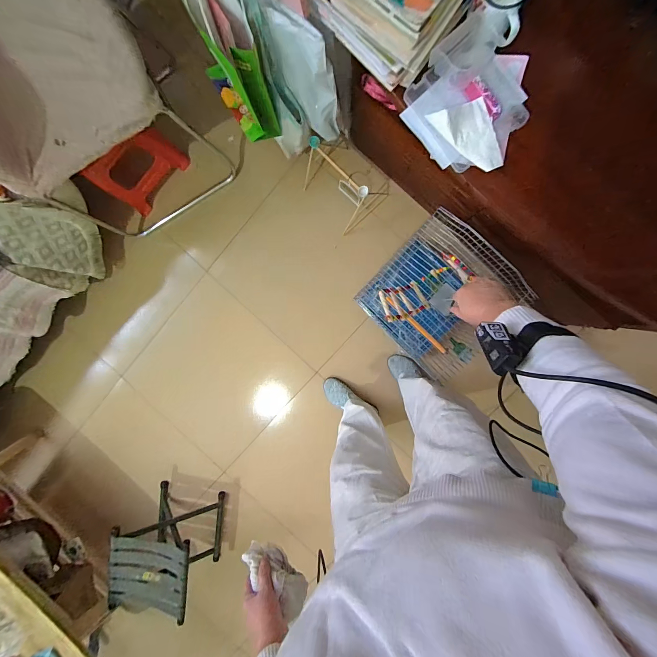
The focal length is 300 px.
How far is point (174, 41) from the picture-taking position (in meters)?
1.181

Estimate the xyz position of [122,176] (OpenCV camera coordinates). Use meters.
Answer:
(-0.702, -0.517, 1.041)

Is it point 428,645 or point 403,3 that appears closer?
point 428,645

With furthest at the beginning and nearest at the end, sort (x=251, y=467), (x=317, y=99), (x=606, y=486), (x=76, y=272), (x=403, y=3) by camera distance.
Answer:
(x=251, y=467), (x=76, y=272), (x=317, y=99), (x=403, y=3), (x=606, y=486)

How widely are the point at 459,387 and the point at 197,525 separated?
1236 millimetres

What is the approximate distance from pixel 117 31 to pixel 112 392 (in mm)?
1223

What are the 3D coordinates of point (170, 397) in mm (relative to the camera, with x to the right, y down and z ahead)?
(-698, 303, 1334)

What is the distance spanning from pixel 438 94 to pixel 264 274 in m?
0.856

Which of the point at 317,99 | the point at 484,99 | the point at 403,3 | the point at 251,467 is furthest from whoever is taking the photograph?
the point at 251,467

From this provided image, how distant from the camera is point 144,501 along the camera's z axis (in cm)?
128.4

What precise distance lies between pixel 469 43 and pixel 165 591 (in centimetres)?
173.7

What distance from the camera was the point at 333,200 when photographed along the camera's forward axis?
1120 millimetres

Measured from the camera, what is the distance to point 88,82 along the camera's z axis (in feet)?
2.395

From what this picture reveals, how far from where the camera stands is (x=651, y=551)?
14.7cm

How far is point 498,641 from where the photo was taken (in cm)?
15.4

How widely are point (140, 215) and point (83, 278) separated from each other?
319 millimetres

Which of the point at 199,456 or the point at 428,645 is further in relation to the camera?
the point at 199,456

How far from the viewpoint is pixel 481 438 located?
0.536 m

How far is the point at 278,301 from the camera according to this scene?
126.3 centimetres

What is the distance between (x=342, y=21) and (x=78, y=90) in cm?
66.4

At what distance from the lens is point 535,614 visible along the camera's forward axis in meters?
0.154

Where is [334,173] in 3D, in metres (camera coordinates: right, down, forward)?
(0.021, -0.549, 1.080)

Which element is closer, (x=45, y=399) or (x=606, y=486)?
(x=606, y=486)
